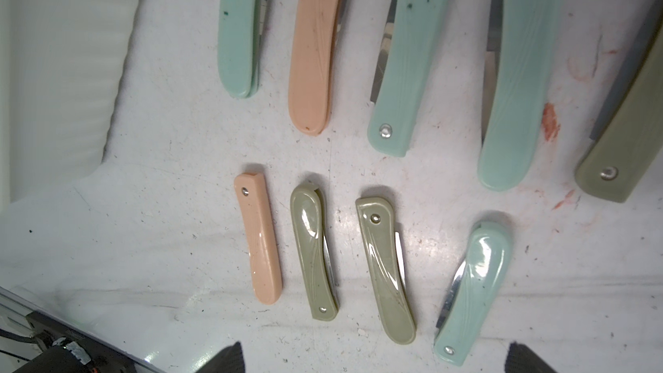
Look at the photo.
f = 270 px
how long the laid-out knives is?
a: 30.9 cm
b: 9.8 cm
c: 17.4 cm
b
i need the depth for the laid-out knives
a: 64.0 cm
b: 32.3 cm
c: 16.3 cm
c
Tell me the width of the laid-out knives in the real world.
1.9 cm
